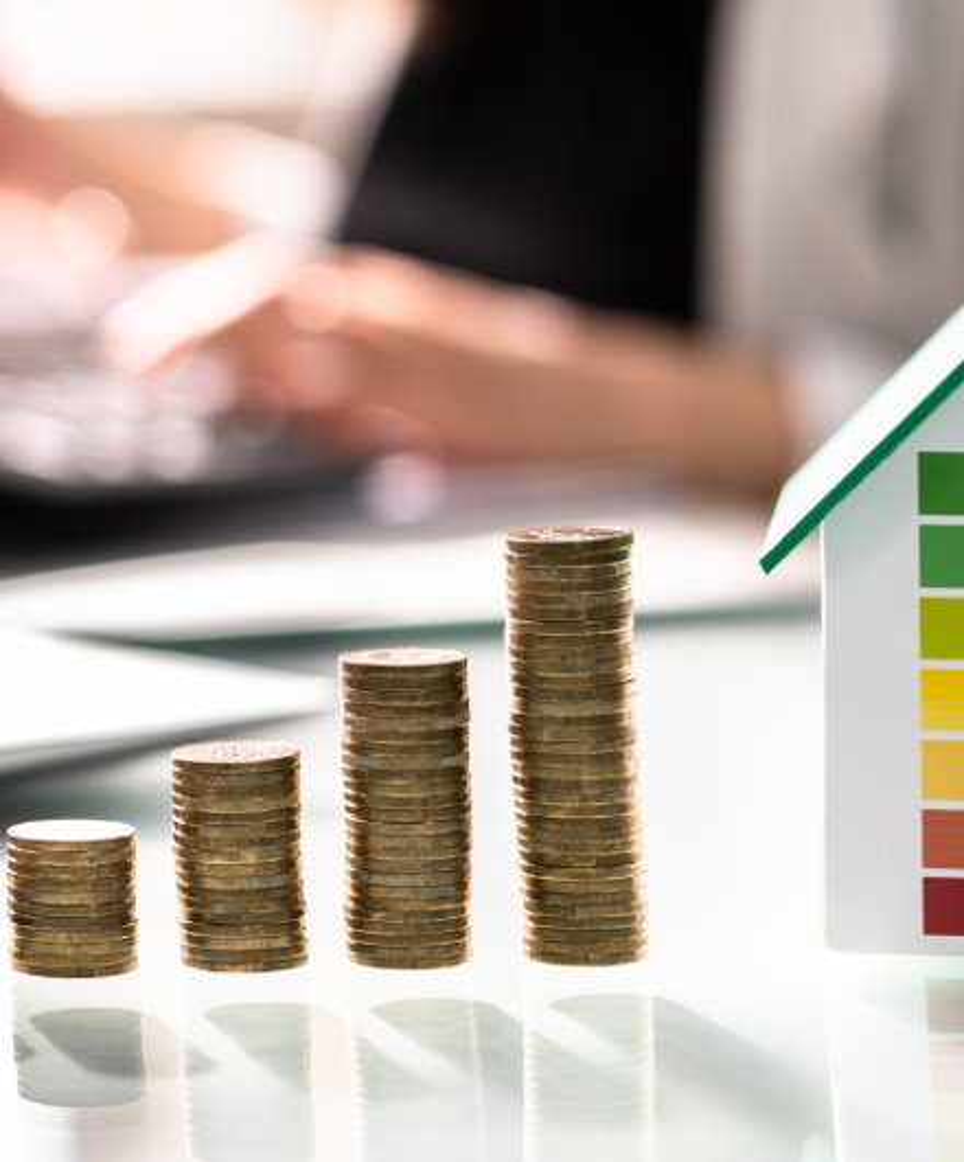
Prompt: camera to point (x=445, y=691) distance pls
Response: 16.8 inches

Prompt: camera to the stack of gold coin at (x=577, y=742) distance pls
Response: 16.7 inches

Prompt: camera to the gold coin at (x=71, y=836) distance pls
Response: 16.8 inches

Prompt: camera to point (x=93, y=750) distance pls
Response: 22.1 inches

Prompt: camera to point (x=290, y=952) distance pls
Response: 16.6 inches

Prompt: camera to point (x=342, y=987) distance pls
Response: 16.3 inches

